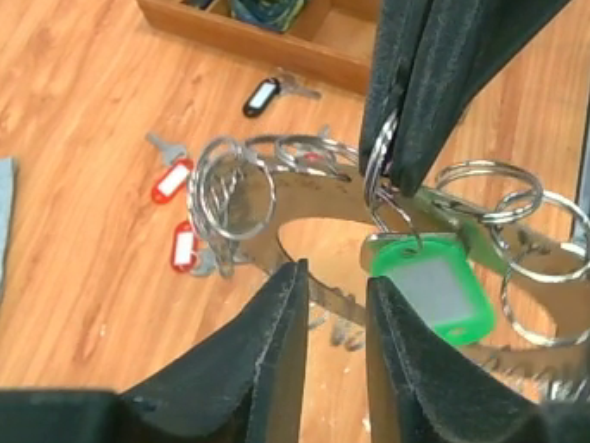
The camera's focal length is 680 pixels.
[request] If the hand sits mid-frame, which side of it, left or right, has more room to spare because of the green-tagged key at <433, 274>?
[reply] Left.
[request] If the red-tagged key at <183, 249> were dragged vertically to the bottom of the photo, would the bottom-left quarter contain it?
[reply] Yes.
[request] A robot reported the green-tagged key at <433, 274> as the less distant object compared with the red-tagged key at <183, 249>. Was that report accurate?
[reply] Yes.
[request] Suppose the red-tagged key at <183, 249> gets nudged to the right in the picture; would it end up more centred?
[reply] Yes.
